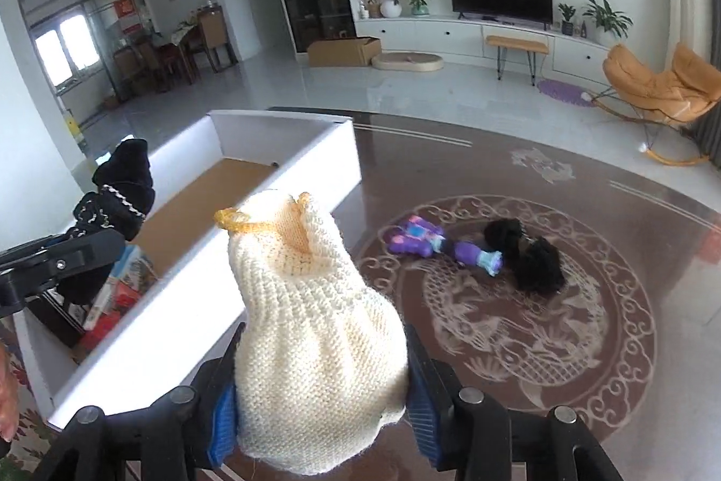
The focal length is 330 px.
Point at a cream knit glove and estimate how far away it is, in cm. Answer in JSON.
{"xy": [313, 340], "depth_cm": 9.6}
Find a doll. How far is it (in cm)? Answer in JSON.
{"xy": [474, 253], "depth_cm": 32.4}
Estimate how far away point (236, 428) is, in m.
0.085
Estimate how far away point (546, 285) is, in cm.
28.5
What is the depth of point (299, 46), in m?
3.186
